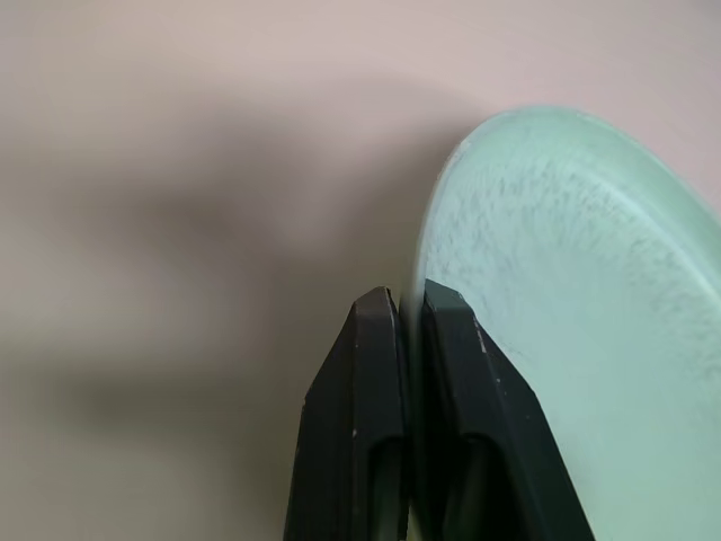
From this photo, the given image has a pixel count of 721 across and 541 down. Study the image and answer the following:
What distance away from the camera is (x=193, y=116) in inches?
5.27

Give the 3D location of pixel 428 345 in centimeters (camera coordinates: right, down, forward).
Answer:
(1.2, 1.2, 7.3)

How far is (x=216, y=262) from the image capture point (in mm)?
119

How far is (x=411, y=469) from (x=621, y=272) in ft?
0.460

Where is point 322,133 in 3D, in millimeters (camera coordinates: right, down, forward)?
(-11, -46, 151)

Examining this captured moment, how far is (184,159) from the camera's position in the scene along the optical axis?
0.127 m

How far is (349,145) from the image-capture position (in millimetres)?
153

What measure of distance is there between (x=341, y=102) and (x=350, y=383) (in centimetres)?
12.2

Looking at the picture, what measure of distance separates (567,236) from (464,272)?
5.7 centimetres

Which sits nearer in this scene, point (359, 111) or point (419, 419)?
point (419, 419)

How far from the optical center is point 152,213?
0.387 feet

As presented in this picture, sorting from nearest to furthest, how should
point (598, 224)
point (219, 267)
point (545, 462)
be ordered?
point (545, 462)
point (219, 267)
point (598, 224)

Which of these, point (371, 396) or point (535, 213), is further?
point (535, 213)

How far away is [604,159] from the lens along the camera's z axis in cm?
17.1

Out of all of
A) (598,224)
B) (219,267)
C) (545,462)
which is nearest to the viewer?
(545,462)

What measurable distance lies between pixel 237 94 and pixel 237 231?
0.164 ft

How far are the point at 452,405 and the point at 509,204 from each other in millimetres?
97

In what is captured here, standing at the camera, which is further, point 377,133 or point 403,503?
point 377,133

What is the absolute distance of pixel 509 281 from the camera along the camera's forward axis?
0.134 meters

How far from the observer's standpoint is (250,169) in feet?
0.442

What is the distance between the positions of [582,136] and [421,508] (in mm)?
149

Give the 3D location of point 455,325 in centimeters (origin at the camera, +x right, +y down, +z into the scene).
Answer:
(1.7, 0.9, 7.3)

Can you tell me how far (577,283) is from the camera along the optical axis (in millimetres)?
154
